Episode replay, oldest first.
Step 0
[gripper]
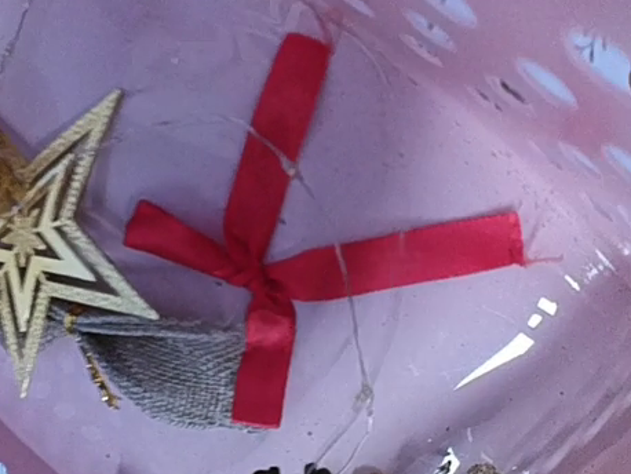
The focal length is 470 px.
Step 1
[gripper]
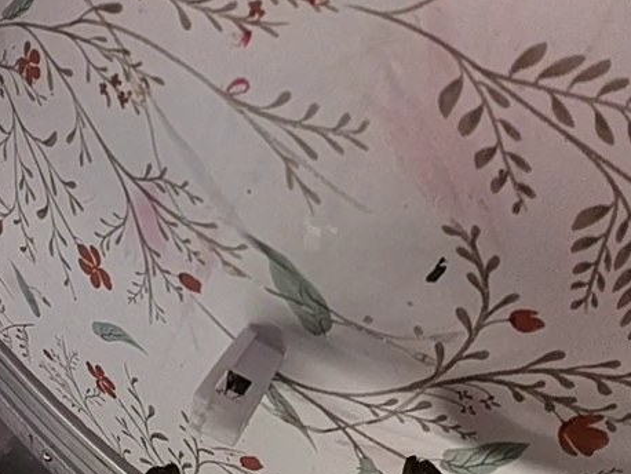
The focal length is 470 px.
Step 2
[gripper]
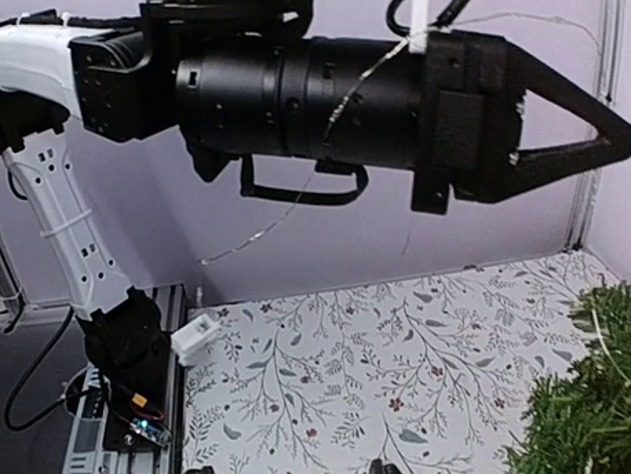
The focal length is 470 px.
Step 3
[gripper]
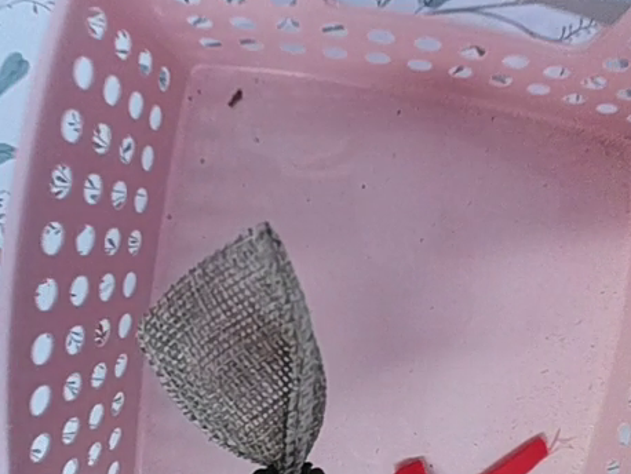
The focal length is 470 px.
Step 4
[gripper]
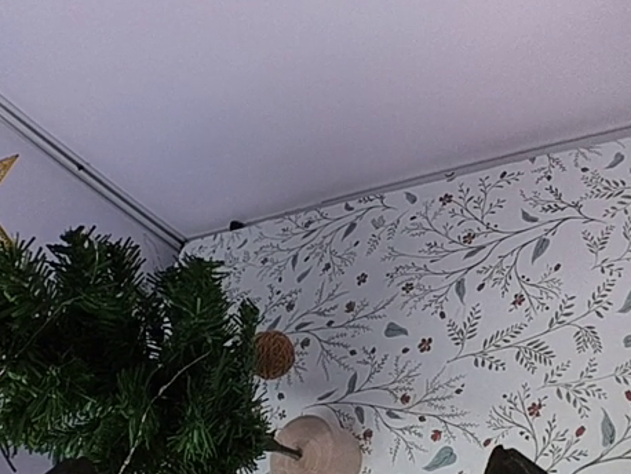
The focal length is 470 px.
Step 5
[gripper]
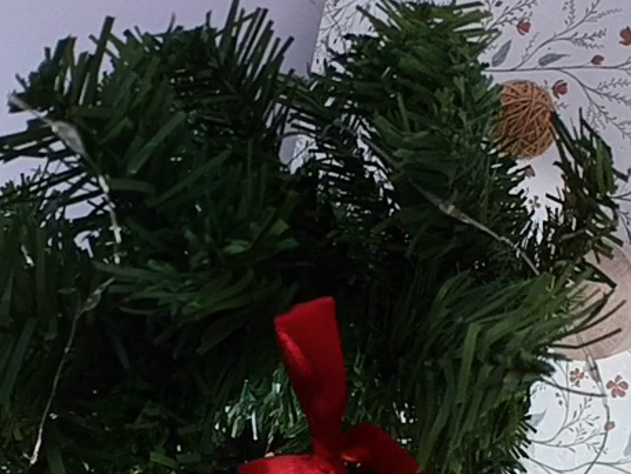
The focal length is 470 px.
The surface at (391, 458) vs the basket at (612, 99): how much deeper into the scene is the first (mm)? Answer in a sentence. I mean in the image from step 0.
From the viewpoint, the surface at (391, 458) is farther than the basket at (612, 99) by approximately 86 mm.
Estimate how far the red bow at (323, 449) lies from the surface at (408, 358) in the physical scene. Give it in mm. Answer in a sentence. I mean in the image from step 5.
Measured point to point, the surface at (408, 358) and the red bow at (323, 449) are 31 mm apart.
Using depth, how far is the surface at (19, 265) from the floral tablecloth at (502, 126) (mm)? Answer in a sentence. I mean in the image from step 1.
The surface at (19, 265) and the floral tablecloth at (502, 126) sit about 202 mm from each other.
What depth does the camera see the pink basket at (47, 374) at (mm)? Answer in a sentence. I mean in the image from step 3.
The picture puts the pink basket at (47, 374) at a depth of 109 mm.
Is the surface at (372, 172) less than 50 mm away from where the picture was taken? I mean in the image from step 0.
no
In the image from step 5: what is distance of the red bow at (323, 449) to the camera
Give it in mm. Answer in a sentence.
The camera is separated from the red bow at (323, 449) by 89 mm.
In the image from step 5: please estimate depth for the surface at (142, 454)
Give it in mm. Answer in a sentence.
In camera coordinates, the surface at (142, 454) has a depth of 95 mm.
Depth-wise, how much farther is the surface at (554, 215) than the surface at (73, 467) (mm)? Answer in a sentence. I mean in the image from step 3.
The surface at (554, 215) is farther from the camera than the surface at (73, 467) by 44 mm.
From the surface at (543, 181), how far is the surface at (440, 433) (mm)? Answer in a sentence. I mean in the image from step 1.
The segment joining the surface at (543, 181) and the surface at (440, 433) has a length of 65 mm.
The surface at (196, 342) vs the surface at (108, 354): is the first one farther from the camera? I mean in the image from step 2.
yes
